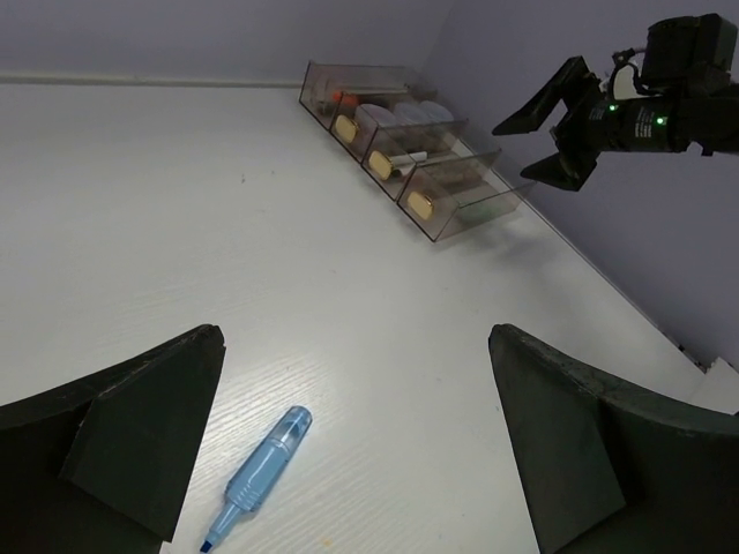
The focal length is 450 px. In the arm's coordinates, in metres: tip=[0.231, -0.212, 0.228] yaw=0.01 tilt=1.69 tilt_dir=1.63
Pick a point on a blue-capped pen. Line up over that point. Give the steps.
Blue-capped pen: pixel (247, 489)
Spot straight below the gripper: (240, 533)
Offset right in the picture ≈ -0.003 m
Offset up in the picture ≈ 0.023 m
Picture right, in the arm's axes = (cos(yaw), sin(yaw)) = (cos(0.01), sin(0.01)) = (1.000, 0.010)
Picture up, in the arm's axes = (-sin(yaw), cos(yaw)) = (-0.010, 1.000)
Move = offset right × picture right + offset up × picture up = -0.003 × (1.000, 0.010) + 0.023 × (-0.010, 1.000) = (-0.003, 0.023) m
Goal = tip + move = (0.231, -0.212) + (-0.003, 0.023) = (0.228, -0.189) m
Length of the move = √((-0.003)² + 0.023²) = 0.023 m
Lined up to begin with (within 0.02 m)? 0.023 ≥ 0.02, so no
